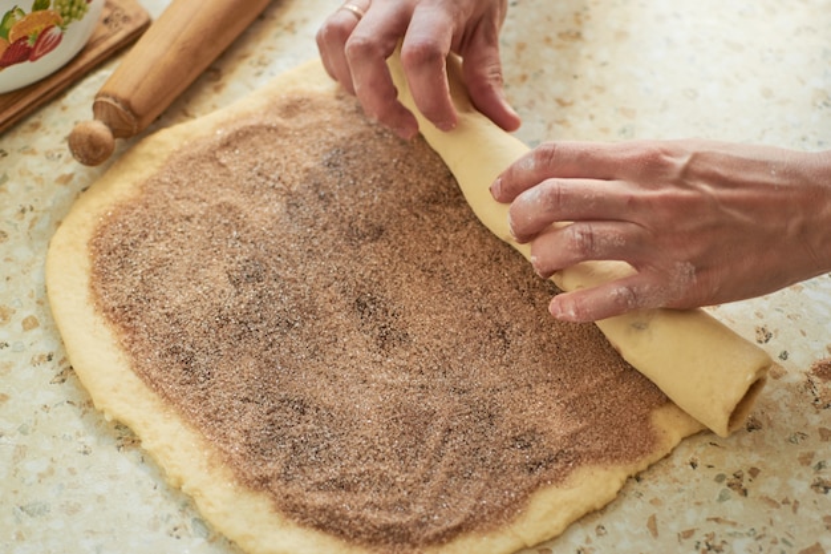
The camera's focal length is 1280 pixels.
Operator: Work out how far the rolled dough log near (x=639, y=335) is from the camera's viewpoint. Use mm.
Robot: About 726 millimeters.
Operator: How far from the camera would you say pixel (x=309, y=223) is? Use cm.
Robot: Pixel (x=309, y=223) sits about 81.4 centimeters away.
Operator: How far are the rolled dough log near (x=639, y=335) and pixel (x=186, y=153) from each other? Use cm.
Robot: Best guess: 32.3 centimeters.
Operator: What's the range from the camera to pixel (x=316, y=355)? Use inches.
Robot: Close to 29.9 inches.
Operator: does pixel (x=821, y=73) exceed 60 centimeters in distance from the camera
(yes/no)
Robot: Yes
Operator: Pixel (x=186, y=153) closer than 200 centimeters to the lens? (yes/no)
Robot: Yes
